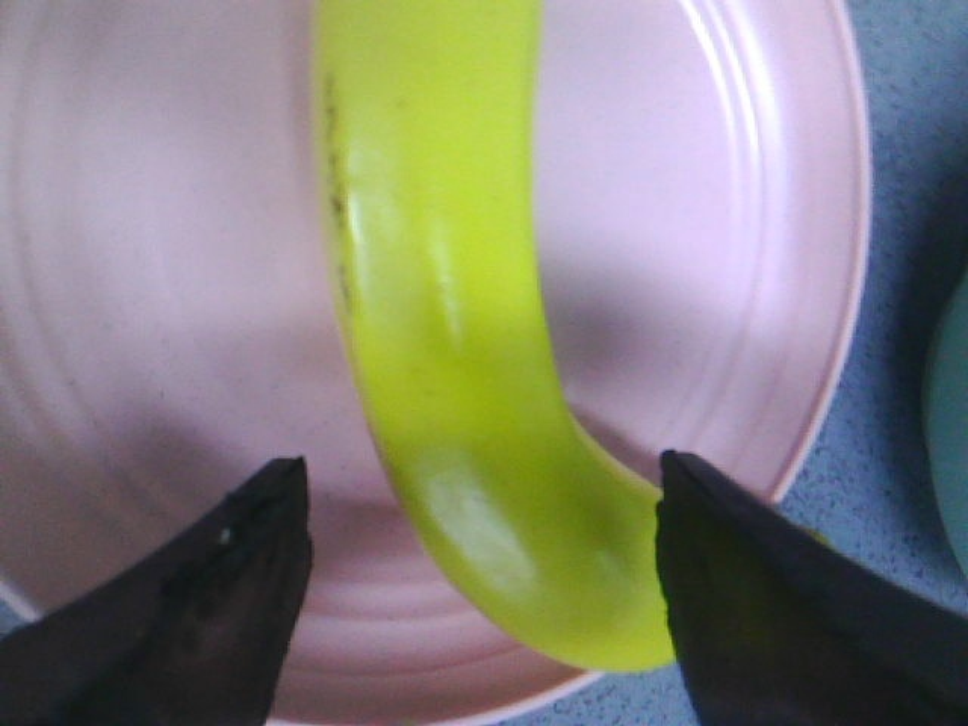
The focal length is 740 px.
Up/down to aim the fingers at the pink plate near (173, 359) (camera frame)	up
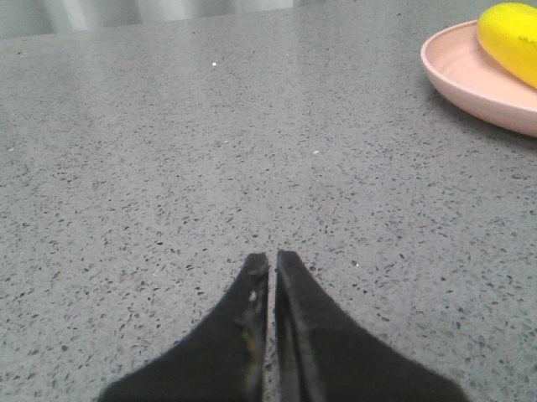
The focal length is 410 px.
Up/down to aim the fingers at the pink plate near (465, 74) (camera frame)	up
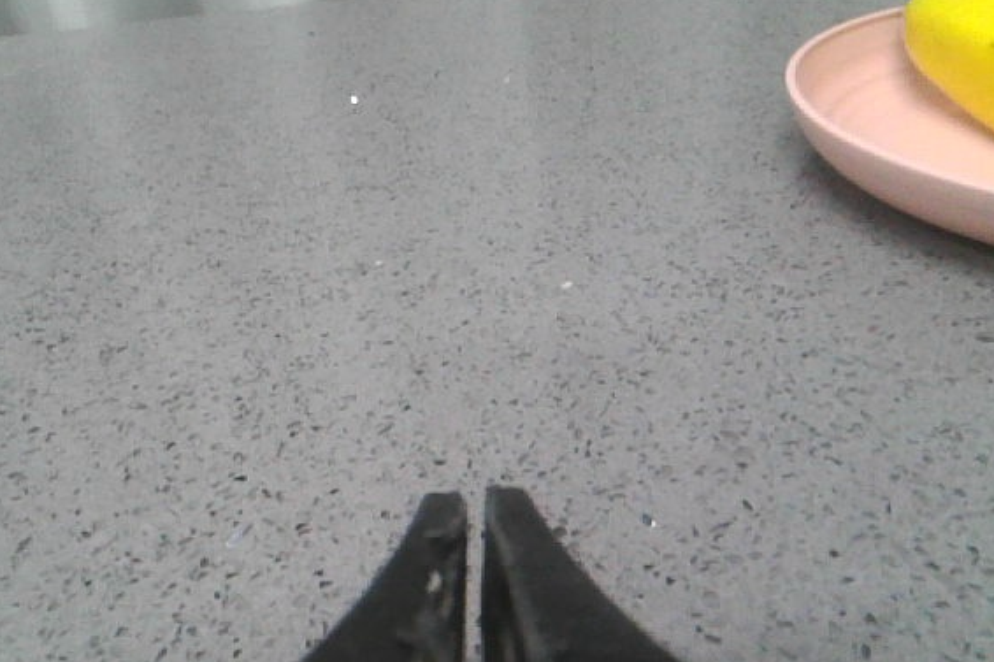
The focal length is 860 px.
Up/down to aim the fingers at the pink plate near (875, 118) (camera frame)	up
